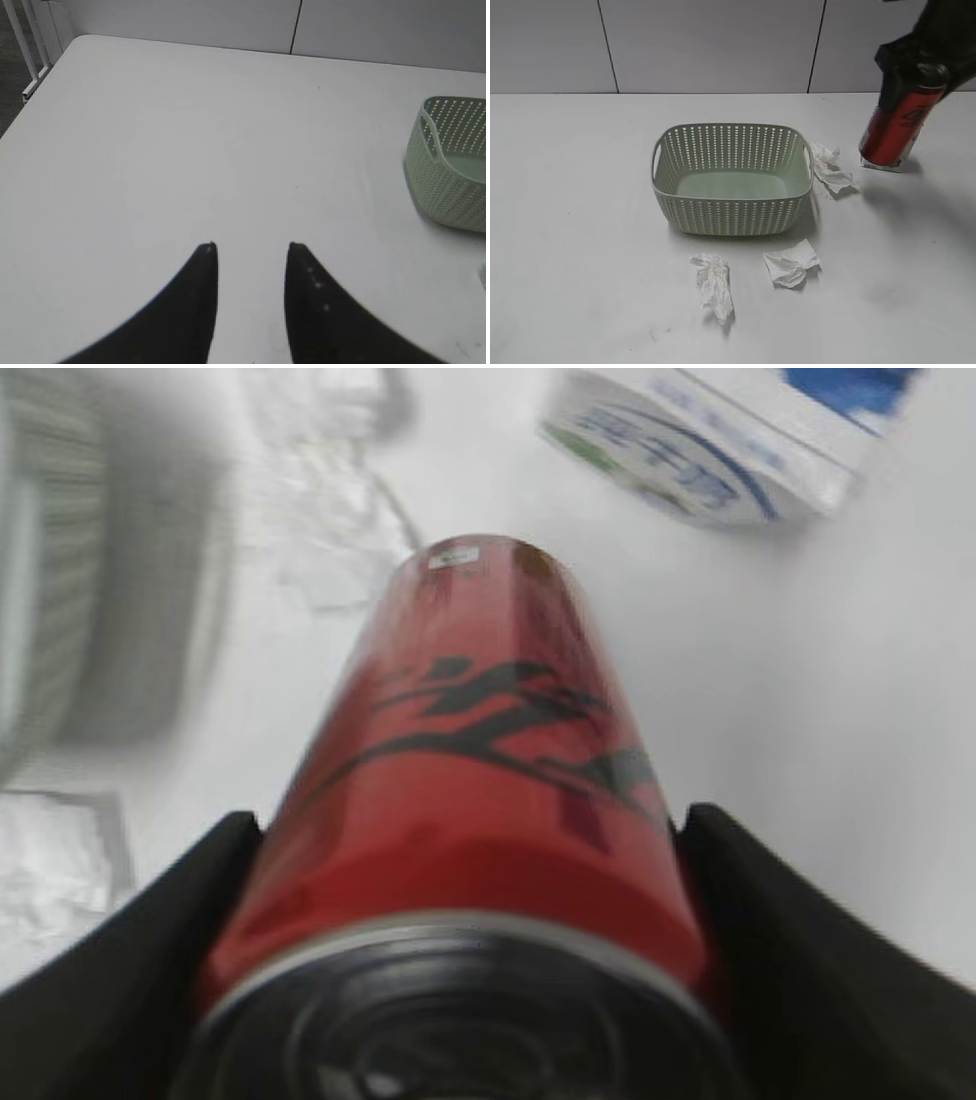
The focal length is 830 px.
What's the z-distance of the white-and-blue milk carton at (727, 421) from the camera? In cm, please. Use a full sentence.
The photo places the white-and-blue milk carton at (727, 421) at a depth of 17.2 centimetres.
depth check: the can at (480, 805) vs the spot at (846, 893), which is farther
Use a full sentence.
Of the can at (480, 805) and the spot at (846, 893), the more distant from the viewpoint is the spot at (846, 893).
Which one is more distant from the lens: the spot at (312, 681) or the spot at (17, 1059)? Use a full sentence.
When the spot at (312, 681) and the spot at (17, 1059) are compared by camera distance, the farther is the spot at (312, 681).
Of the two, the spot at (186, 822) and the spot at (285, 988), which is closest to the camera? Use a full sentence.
From the camera's viewpoint, the closer of the spot at (186, 822) and the spot at (285, 988) is the spot at (285, 988).
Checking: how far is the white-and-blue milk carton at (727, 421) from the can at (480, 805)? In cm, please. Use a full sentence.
Going straight from the white-and-blue milk carton at (727, 421) to the can at (480, 805) covers 12.4 centimetres.
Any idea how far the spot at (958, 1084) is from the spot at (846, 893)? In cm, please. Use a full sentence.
The spot at (846, 893) lies at a distance from the spot at (958, 1084) of about 27.1 centimetres.
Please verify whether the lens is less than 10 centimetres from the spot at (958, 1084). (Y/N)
Y.
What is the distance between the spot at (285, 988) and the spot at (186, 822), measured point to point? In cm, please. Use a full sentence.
The spot at (285, 988) and the spot at (186, 822) are 24.0 centimetres apart.
